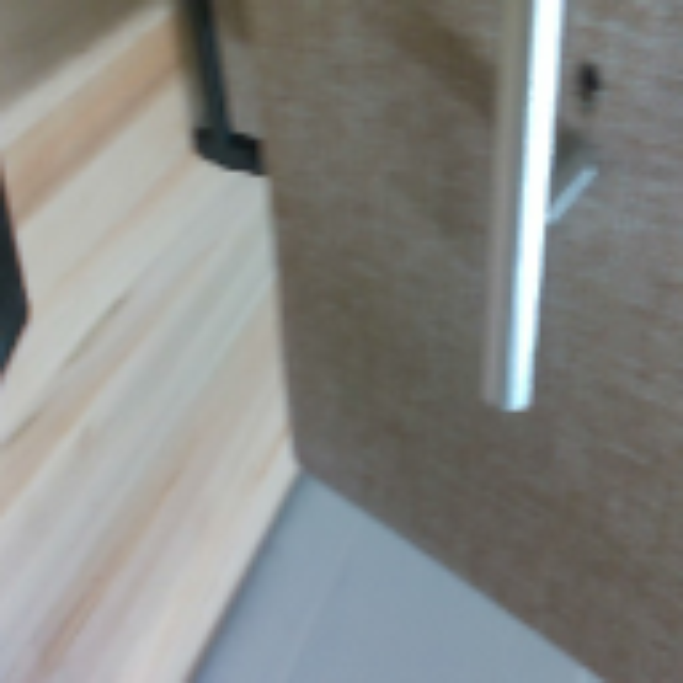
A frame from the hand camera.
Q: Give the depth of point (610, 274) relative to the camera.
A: I'd estimate 6.4 in.
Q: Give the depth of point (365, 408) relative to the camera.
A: I'd estimate 9.0 in.
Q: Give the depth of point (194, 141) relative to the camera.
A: I'd estimate 19.4 in.
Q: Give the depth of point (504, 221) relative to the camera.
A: I'd estimate 5.5 in.
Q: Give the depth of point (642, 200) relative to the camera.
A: I'd estimate 6.0 in.
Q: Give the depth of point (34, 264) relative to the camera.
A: I'd estimate 15.5 in.
